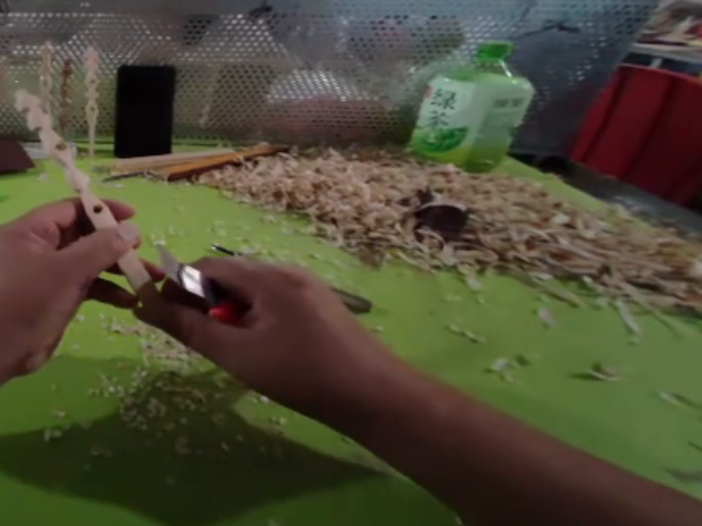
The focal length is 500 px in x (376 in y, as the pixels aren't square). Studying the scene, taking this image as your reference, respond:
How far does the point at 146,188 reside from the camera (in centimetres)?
58.7

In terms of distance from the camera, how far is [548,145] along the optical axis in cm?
94.6

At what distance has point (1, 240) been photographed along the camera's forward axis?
9.49 inches

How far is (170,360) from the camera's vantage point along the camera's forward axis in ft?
1.220

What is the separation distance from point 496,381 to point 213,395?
0.186 metres

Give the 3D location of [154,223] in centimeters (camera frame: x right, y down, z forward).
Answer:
(-17.3, -3.8, 51.7)

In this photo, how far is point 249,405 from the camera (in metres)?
0.364

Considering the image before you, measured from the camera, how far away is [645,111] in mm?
1682

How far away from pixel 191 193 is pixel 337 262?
0.184 metres

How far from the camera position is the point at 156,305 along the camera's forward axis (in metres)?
0.290

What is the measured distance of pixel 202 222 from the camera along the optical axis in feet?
1.780

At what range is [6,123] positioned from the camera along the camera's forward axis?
2.057 ft

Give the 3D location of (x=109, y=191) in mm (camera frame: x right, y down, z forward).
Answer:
(-248, -93, 568)

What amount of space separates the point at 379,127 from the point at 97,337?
2.201ft

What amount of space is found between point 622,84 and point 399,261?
55.89 inches

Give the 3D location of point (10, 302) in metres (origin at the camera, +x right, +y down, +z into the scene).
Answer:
(-0.147, 0.036, 0.223)
